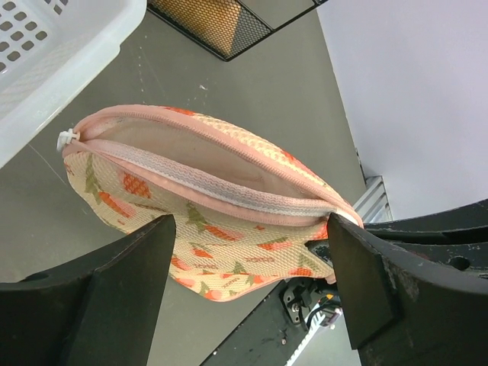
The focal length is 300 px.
The camera's distance to the white basket at (56, 42) comes out to 269 millimeters.
The separation between the fingertips and the bag at (246, 205) measures 18 millimeters.
Measured sideways from the fingers, the position of the white basket at (56, 42) is 177 millimeters left.
